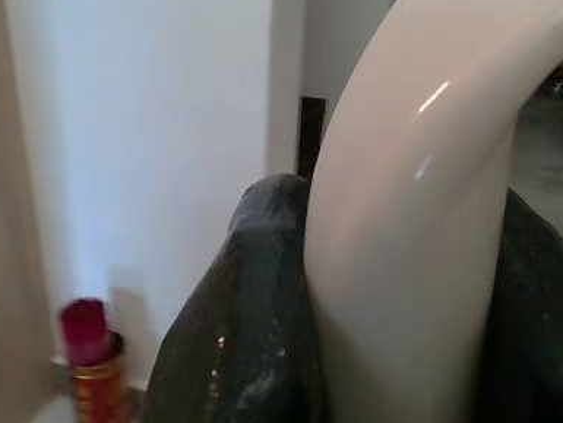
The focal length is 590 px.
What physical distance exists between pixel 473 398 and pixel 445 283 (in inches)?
0.69

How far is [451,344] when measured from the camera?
6.4 centimetres

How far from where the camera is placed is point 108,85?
85.8 cm

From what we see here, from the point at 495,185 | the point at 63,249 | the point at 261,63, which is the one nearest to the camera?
the point at 495,185

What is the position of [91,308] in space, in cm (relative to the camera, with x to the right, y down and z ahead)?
(-29.8, 15.0, 94.0)

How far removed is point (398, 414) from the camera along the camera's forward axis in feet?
0.21

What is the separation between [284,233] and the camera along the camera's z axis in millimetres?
67

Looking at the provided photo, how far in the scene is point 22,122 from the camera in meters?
0.94

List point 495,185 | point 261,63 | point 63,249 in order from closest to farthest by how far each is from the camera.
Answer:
point 495,185 → point 261,63 → point 63,249

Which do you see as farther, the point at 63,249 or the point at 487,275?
the point at 63,249

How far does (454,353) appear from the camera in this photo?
0.213 ft

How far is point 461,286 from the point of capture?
6.2 centimetres

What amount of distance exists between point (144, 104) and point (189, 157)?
10.1cm

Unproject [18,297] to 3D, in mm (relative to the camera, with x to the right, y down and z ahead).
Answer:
(-449, 146, 1020)

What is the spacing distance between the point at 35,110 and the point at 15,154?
82 mm

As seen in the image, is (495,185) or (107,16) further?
(107,16)

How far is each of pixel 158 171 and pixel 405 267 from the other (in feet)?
2.80

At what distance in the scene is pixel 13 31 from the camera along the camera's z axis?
88.1cm

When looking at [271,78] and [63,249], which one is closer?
[271,78]

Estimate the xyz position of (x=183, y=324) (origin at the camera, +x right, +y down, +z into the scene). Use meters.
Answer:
(-0.010, 0.012, 0.063)

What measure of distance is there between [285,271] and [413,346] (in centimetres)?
1.6

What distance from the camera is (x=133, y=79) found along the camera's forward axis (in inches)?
33.13

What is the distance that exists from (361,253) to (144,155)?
0.86 metres
